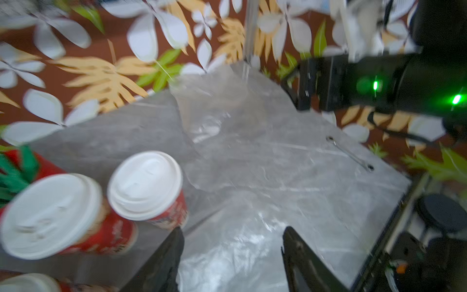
- Could you tell me how far to the left or right the plastic carrier bags at 207,109 is from the fingers? No need to be exact.
- left 7cm
